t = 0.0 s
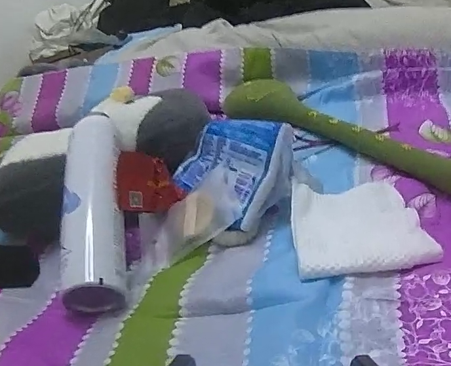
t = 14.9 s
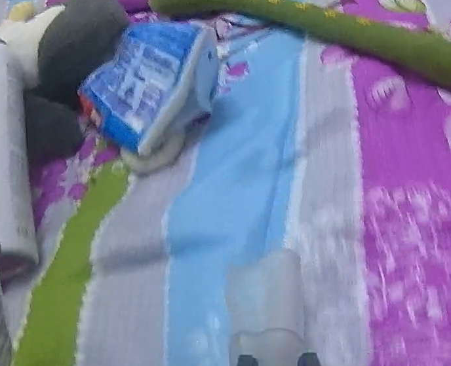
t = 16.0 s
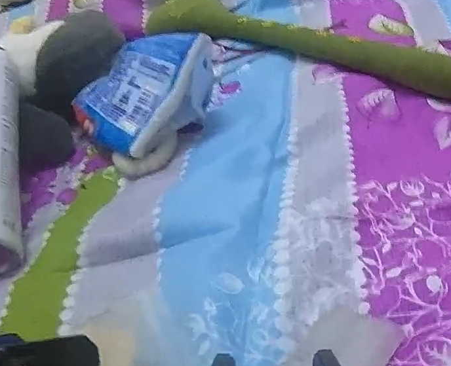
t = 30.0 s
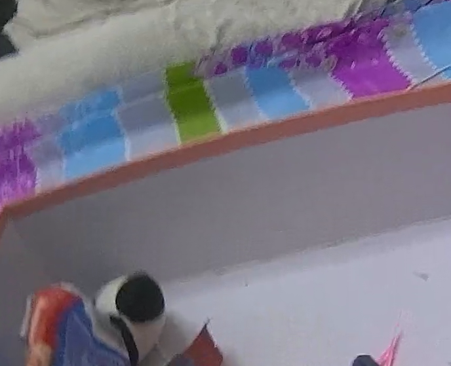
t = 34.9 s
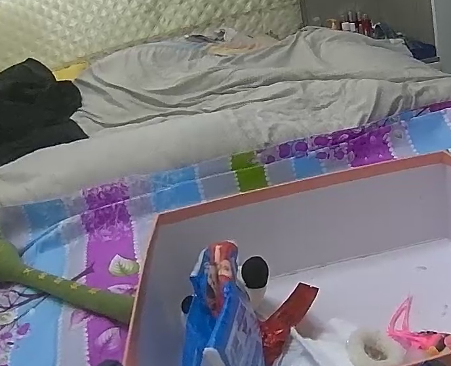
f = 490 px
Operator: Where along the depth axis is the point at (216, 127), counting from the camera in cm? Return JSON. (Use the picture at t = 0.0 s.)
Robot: {"value_cm": 52.7}
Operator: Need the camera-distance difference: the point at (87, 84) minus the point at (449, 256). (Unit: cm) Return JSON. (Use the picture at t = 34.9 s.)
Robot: {"value_cm": 76.7}
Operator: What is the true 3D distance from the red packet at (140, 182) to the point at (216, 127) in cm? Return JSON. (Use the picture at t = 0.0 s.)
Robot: {"value_cm": 10.8}
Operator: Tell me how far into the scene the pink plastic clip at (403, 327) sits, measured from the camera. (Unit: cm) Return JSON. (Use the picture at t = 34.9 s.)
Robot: {"value_cm": 43.4}
